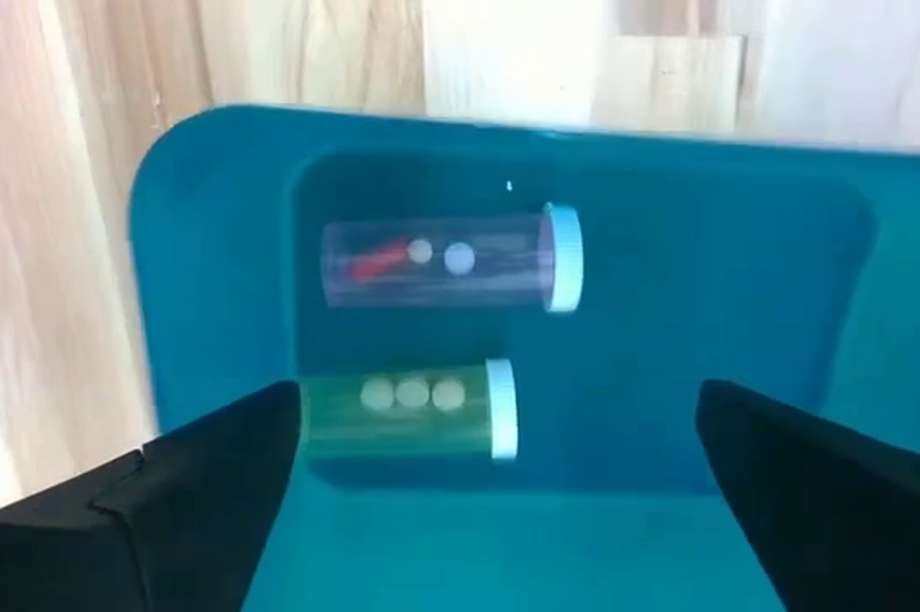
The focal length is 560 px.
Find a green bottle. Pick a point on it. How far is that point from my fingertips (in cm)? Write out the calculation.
Where the fingertips would meet: at (500, 400), depth ≈ 10.9 cm
Green bottle: at (429, 411), depth ≈ 15.2 cm
Forward = object depth - fingertip depth = 15.2 - 10.9 = 4.3 cm
Right of the fingertips ≈ -1.5 cm
Down from the fingertips ≈ 1.0 cm
Straight-line distance = √(forward² + right² + down²) = √(4.3² + (-1.5)² + 1.0²) = 4.7 cm
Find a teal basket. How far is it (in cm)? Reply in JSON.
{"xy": [760, 243], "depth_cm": 15.8}
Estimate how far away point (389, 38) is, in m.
0.138
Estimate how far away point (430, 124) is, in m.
0.144
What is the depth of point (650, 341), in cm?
16.7
